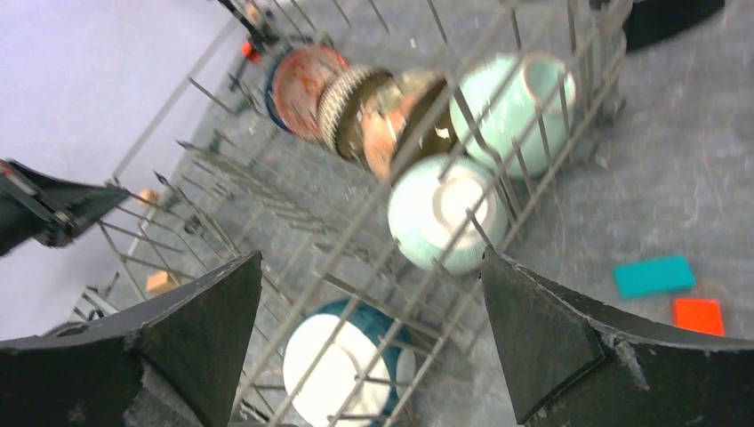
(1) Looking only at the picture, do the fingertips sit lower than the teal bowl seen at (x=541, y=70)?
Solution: yes
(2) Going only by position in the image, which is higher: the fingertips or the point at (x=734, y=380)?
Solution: the fingertips
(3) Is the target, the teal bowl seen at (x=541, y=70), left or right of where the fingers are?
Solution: right
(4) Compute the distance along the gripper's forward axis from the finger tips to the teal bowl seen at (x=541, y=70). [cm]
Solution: roughly 20.6 centimeters
